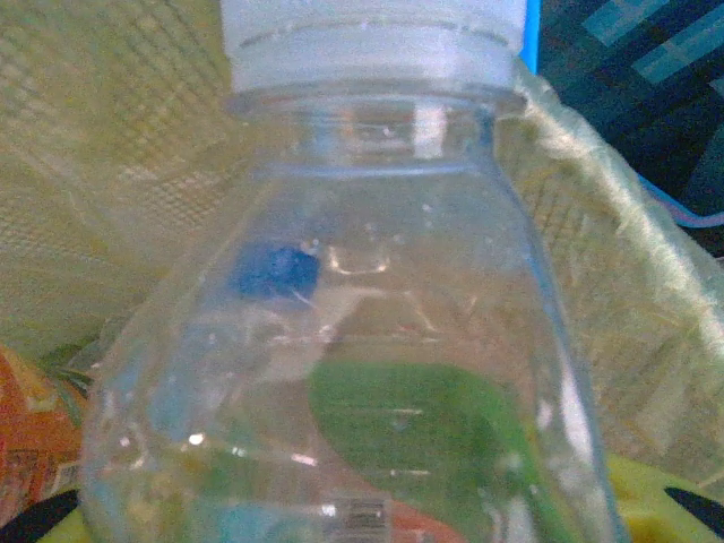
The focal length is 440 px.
(1) Give an estimate of the distance between the surface at [541, 160] and the surface at [179, 33].
Solution: 7.0 cm.
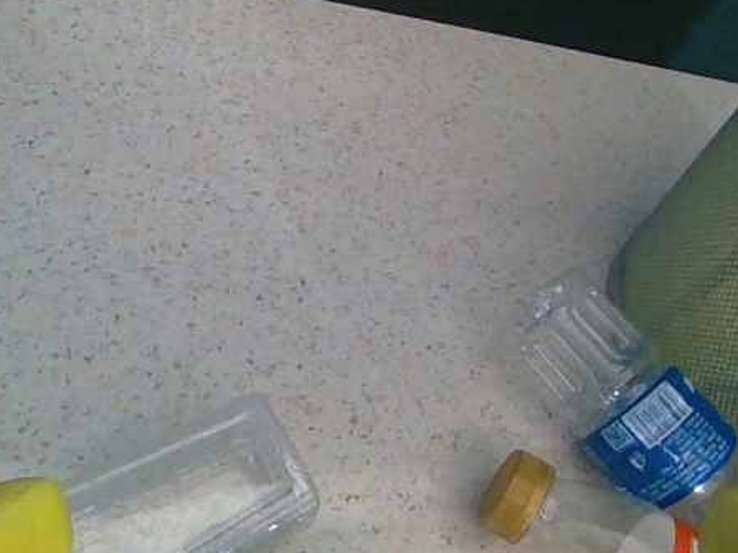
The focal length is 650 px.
(2) Give an estimate of the distance between the surface at [103, 415] and the surface at [118, 33].
Solution: 26.8 cm.
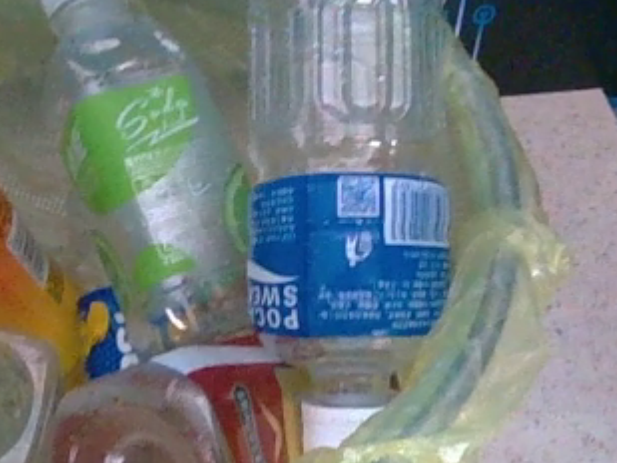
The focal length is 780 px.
(3) Give an estimate of the distance between the surface at [282, 304] and the surface at [498, 48].
Solution: 45.7 cm.
